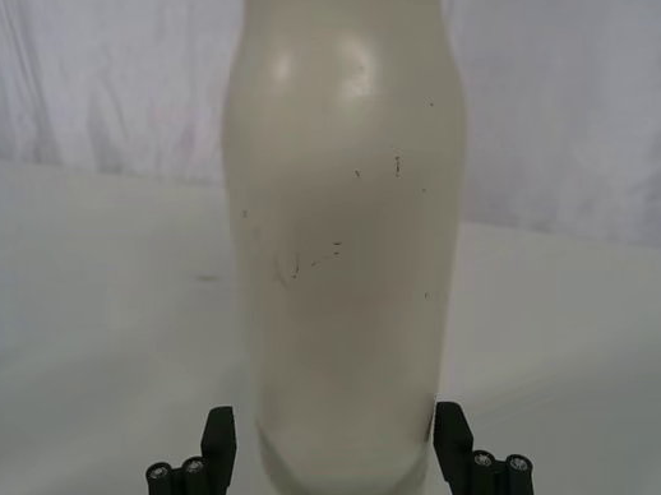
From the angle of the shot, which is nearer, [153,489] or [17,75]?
[153,489]

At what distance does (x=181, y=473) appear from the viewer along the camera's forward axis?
14.3cm

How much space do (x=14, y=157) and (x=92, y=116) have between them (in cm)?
17.3

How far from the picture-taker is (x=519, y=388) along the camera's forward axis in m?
0.275

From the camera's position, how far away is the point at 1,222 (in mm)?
499

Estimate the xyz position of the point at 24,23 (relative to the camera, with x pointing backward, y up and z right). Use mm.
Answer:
(-588, 267, -364)

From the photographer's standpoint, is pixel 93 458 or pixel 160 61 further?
pixel 160 61

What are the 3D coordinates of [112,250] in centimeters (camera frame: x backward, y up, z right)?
(-43.6, -0.3, -19.2)

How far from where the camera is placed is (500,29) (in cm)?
42.4

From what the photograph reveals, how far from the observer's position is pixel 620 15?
0.393 metres

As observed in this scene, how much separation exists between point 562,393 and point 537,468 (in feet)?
0.187

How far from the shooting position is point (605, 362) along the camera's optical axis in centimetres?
29.1

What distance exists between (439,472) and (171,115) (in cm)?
48.7

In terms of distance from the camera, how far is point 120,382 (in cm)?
28.6

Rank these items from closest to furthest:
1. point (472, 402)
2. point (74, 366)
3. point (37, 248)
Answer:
point (472, 402)
point (74, 366)
point (37, 248)

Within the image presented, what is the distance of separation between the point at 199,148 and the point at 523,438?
464 mm

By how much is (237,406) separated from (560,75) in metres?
0.368

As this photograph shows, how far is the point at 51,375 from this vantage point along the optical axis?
0.956ft

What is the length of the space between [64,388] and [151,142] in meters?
0.384

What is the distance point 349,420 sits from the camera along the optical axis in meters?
0.159

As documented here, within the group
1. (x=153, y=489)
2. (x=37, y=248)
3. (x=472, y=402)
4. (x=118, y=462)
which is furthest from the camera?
(x=37, y=248)

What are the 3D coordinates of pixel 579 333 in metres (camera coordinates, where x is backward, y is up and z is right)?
(-0.317, -0.054, 0.156)

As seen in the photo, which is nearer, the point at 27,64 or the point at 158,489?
the point at 158,489
